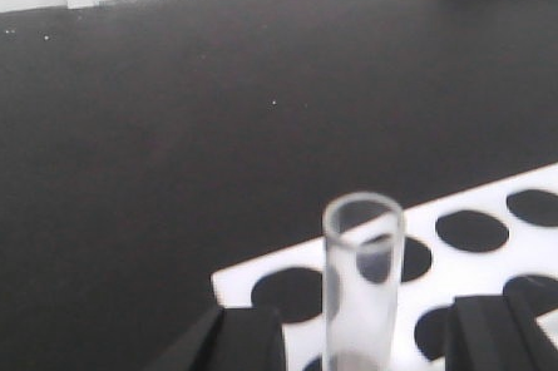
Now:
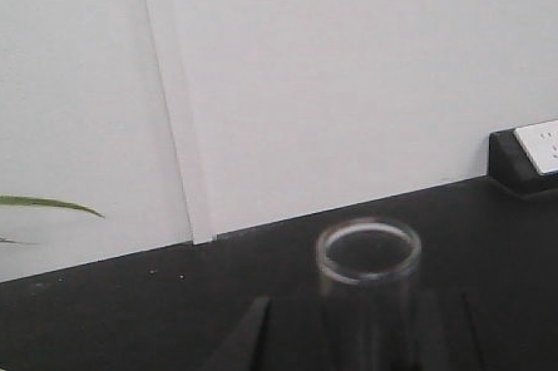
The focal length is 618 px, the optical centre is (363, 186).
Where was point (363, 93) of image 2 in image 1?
out of view
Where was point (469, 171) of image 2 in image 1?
out of view
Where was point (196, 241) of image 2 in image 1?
[71, 5]
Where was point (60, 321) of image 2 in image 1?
out of view
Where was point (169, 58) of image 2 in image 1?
out of view
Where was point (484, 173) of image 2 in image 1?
out of view
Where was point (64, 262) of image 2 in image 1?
out of view
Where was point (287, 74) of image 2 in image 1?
out of view
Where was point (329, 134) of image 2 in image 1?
out of view
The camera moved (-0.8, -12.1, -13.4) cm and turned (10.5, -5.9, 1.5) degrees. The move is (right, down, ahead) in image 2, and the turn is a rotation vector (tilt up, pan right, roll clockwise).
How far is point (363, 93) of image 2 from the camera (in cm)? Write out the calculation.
Same point in image 1: out of view, so can't triangulate
Depth by eye ≈ 81.1 cm
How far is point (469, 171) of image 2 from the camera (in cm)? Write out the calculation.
Same point in image 1: out of view, so can't triangulate
Depth by eye ≈ 92.3 cm
